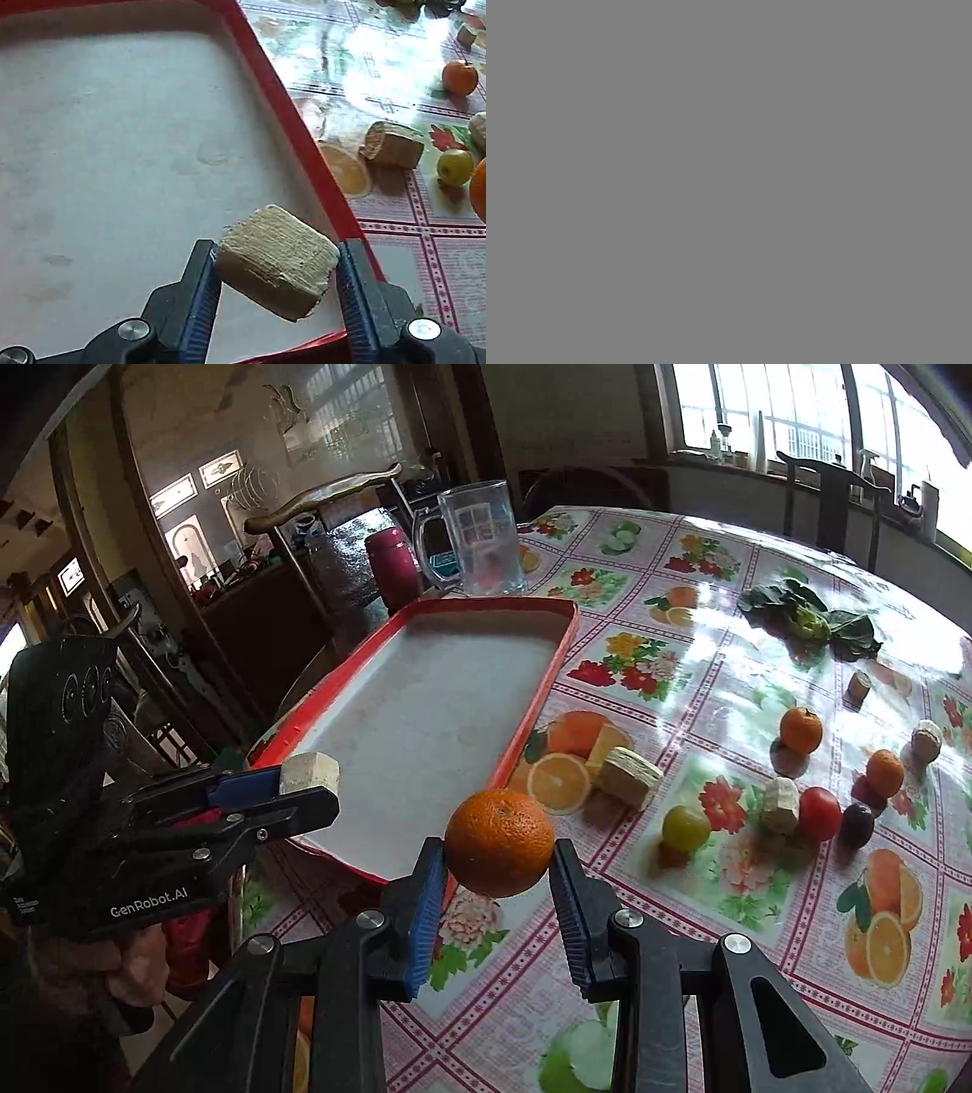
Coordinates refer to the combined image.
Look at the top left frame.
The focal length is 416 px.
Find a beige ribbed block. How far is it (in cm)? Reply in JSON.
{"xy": [278, 272], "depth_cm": 10.4}
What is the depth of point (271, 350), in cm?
16.9
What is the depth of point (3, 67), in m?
0.259
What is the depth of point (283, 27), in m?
0.374
